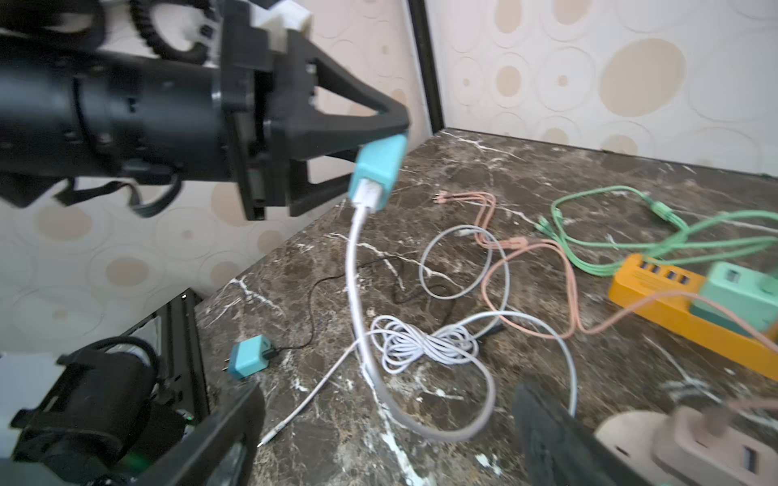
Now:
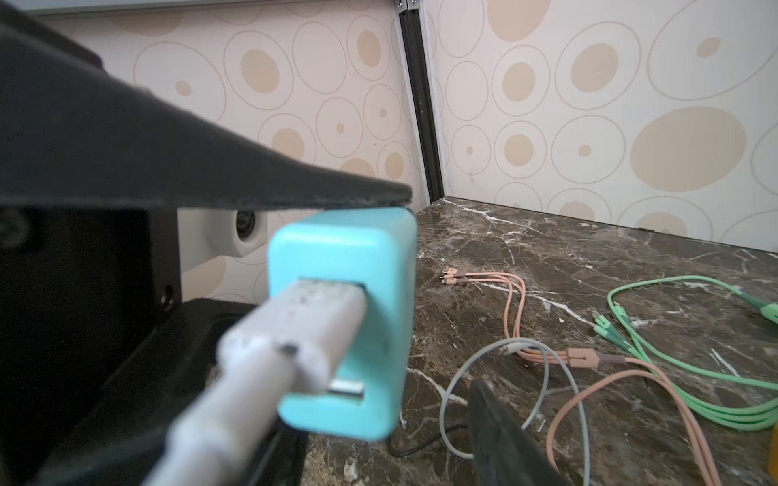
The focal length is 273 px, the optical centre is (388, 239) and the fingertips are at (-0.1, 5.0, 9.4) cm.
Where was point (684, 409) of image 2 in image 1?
[567, 264]
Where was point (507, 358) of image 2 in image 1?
[473, 248]
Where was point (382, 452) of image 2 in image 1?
[390, 303]
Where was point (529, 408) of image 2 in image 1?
[480, 274]
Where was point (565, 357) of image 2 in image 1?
[507, 243]
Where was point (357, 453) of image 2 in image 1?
[374, 304]
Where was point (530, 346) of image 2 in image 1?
[477, 232]
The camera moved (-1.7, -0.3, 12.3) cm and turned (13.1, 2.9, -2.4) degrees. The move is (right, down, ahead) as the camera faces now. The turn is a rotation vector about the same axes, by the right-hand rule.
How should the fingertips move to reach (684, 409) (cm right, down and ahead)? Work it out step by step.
Same point in image 1: (567, 264)
Lens distortion: small
Without the rotation = (567, 264) rotated by (-13.1, -2.9, 2.4) degrees = (554, 335)
Shift in x = 554 − 684 = -130 px
Pixels from centre = 554 − 388 = 166 px
Depth = (focal length × move right − pixels from centre × move ahead) / shift = (273 × (-1.7) − 166 × 12.3) / (-130) = (-464.1 − 2041.8) / (-130) = -2505.9 / (-130) = 19.3 cm
Right of the camera ≈ 21.0 cm
Down from the camera ≈ 11.4 cm
From the fingertips = (right, down, depth) − fingertips = (21.0, 11.4, 19.3) − (-0.1, 5.0, 9.4) = (21.1, 6.4, 9.9) cm
Would the fingertips close on that exact spot? no
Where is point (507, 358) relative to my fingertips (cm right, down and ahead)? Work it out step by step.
Same point in image 1: (473, 248)
Lens distortion: small
Without the rotation = (473, 248) rotated by (-13.1, -2.9, 2.4) degrees = (459, 315)
Shift in x = 459 − 507 = -48 px
Pixels from centre = 459 − 388 = 71 px
Depth = (focal length × move right − pixels from centre × move ahead) / shift = (273 × (-1.7) − 71 × 12.3) / (-48) = (-464.1 − 873.3) / (-48) = -1337.4 / (-48) = 27.9 cm
Right of the camera ≈ 12.2 cm
Down from the camera ≈ 11.4 cm
From the fingertips = (right, down, depth) − fingertips = (12.2, 11.4, 27.9) − (-0.1, 5.0, 9.4) = (12.3, 6.4, 18.5) cm
Would the fingertips close on that exact spot? no
